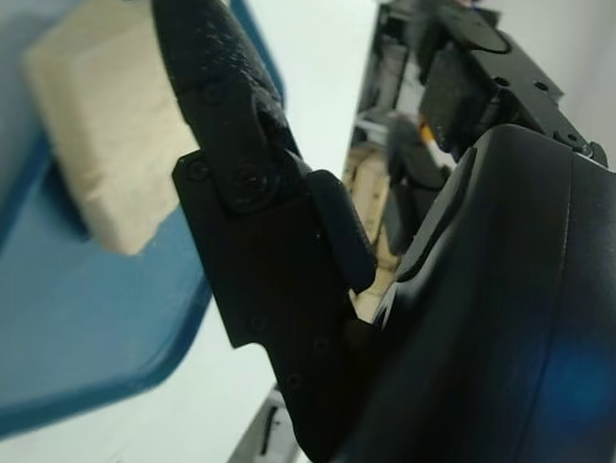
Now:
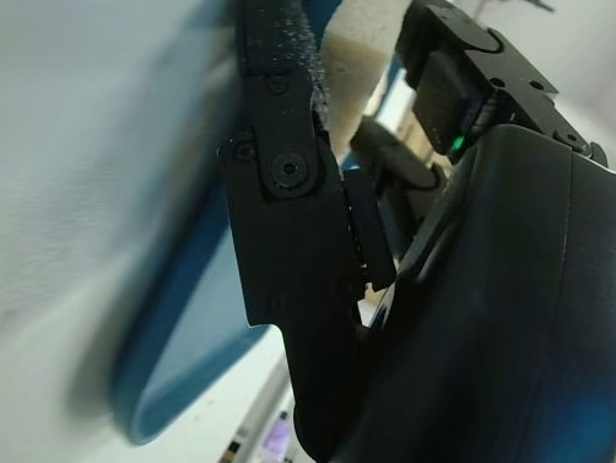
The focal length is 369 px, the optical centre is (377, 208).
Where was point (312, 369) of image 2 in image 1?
on the gripper
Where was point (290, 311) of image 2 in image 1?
on the gripper
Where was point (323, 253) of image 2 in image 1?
moved
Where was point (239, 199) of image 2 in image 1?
on the gripper
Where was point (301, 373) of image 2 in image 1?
on the gripper
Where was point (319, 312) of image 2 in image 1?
on the gripper
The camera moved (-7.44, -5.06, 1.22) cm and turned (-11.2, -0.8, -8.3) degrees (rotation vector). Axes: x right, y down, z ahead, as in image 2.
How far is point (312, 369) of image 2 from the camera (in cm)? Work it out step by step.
Match in image 1: it moves with the camera, so can't triangulate
Depth ≈ 6.7 cm
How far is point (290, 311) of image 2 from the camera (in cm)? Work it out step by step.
Match in image 1: it moves with the camera, so can't triangulate
Depth ≈ 6.8 cm
